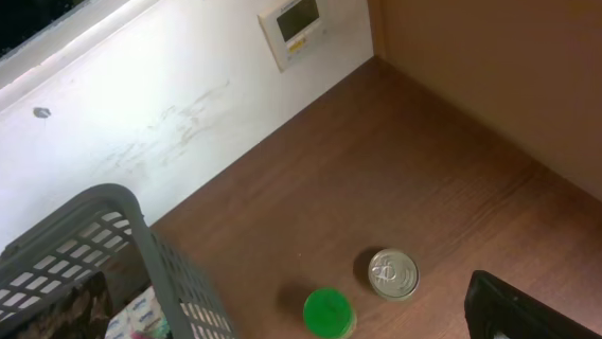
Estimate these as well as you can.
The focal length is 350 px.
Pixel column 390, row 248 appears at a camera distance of 22.9 inches.
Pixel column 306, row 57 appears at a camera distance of 26.7 inches.
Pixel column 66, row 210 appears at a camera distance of 17.0 inches.
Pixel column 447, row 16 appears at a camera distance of 21.8 inches.
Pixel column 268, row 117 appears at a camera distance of 28.6 inches.
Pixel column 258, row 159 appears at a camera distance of 29.1 inches.
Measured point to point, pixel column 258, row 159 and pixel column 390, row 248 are 12.9 inches apart.
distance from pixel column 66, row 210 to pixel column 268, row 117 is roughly 16.1 inches
